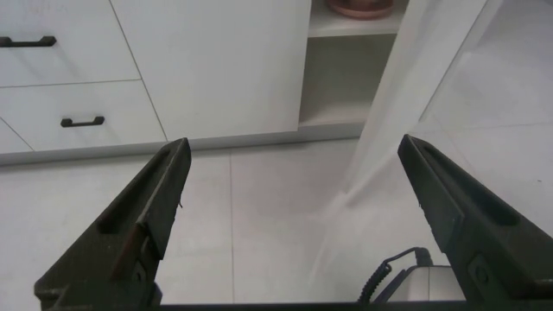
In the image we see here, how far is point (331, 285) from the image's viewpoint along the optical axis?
0.701 metres

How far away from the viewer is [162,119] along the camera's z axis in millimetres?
772

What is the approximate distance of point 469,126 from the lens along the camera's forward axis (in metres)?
1.121

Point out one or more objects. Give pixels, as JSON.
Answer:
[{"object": "reddish bowl", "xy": [359, 7]}]

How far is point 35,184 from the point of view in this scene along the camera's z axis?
2.827 feet

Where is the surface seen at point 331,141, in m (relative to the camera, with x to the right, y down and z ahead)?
(0.200, -0.069, 1.005)

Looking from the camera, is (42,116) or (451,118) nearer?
(42,116)

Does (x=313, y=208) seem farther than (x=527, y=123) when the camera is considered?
No

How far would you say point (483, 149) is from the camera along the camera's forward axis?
1.051 meters

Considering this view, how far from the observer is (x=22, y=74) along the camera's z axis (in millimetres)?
625

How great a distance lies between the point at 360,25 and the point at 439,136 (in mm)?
634

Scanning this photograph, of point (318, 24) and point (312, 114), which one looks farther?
point (312, 114)

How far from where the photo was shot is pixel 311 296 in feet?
2.242

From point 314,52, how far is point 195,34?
2.028ft

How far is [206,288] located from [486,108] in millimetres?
1312

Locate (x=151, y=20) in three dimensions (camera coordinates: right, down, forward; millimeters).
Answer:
(-248, -284, 567)

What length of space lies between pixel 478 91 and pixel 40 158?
5.734 ft

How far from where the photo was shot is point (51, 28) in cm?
55.5
